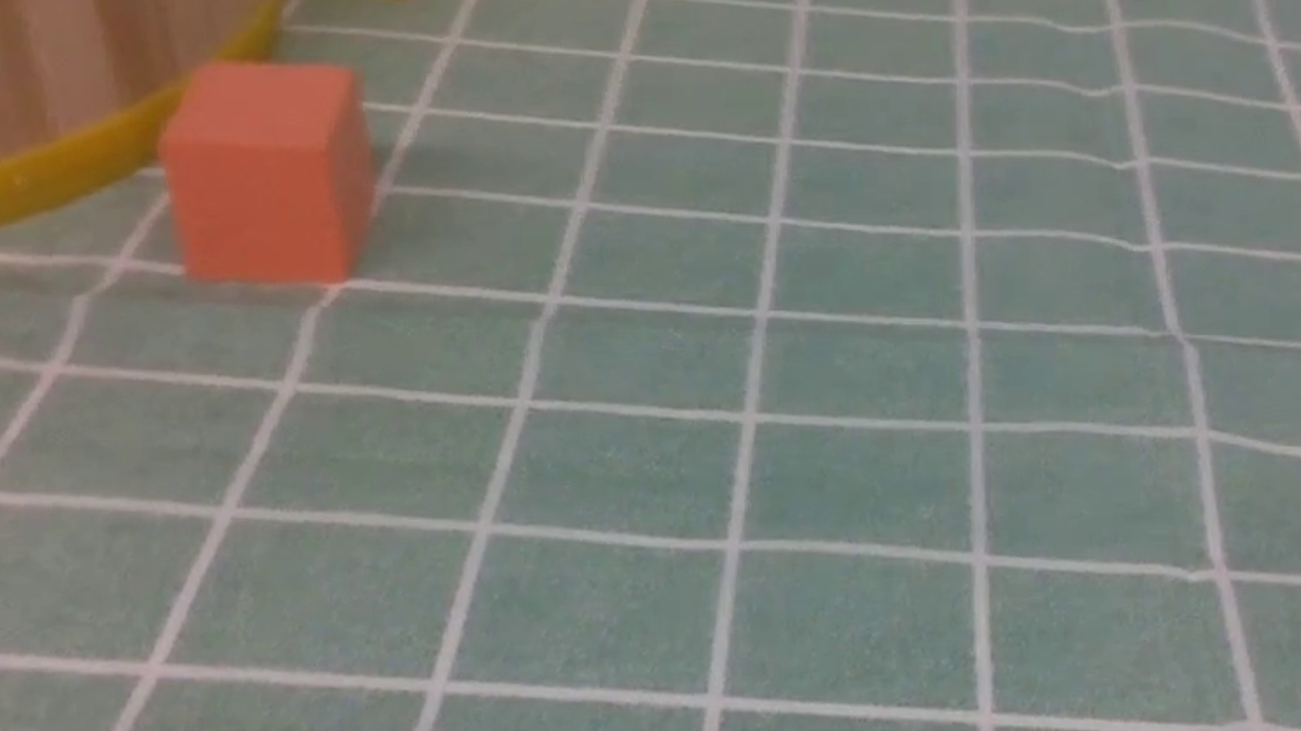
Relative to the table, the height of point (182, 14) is 29 mm.
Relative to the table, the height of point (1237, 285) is 0 mm.
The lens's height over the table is 208 mm.
